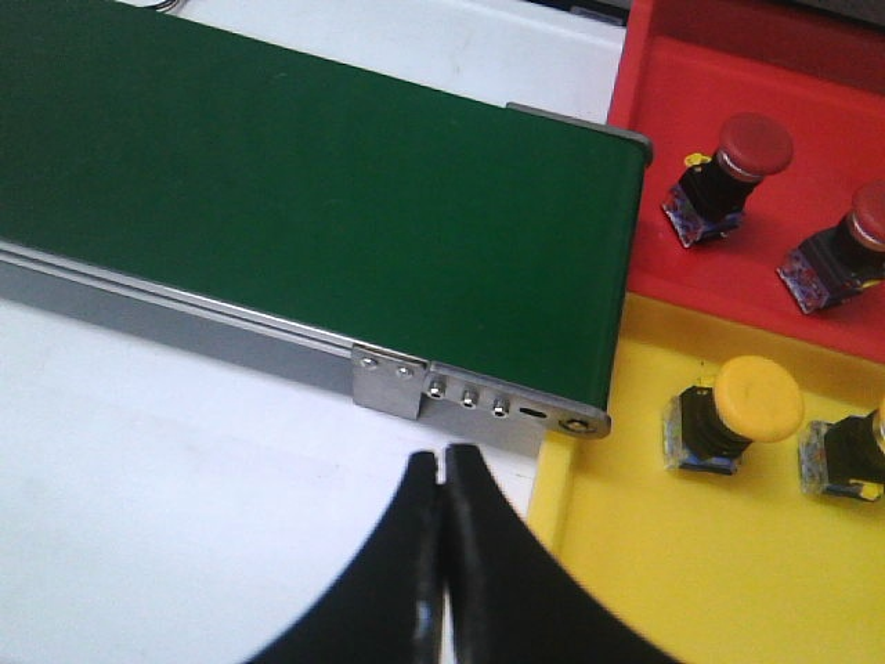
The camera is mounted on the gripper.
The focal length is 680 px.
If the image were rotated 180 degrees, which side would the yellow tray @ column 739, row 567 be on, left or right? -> Left.
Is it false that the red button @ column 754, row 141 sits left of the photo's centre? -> Yes.
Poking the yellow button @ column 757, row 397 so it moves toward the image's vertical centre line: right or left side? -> Right.
